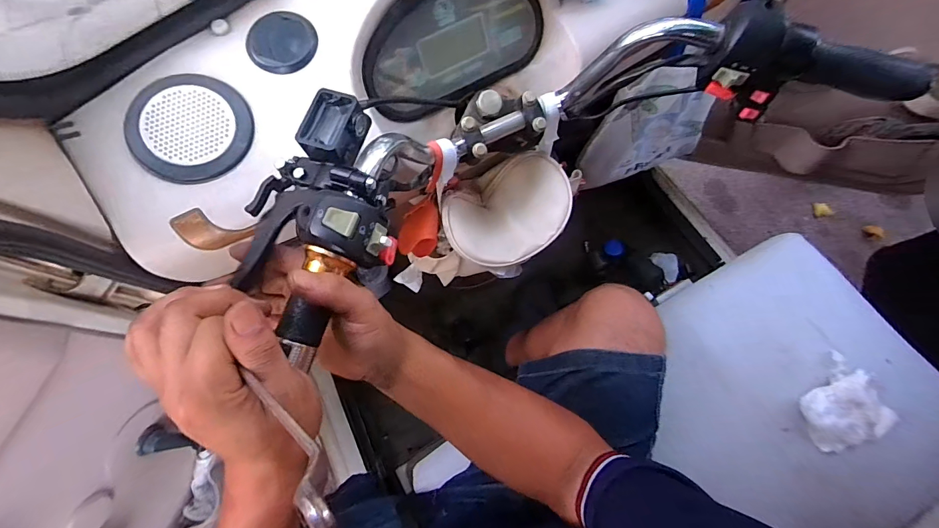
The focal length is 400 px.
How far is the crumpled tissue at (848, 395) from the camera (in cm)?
59.0
